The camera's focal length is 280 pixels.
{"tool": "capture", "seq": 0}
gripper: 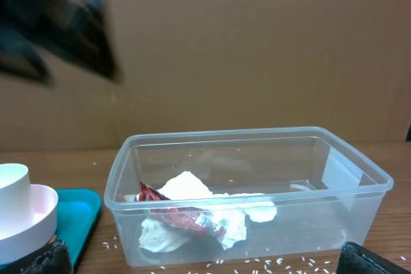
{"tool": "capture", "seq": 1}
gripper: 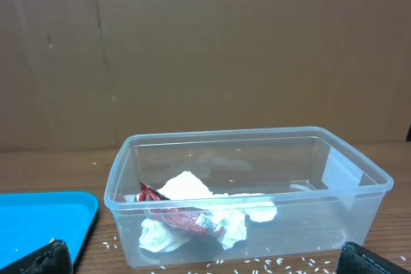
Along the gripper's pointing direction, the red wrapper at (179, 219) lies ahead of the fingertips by 6.5 in.
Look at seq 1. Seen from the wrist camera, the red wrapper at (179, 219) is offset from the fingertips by 1.0 in to the left.
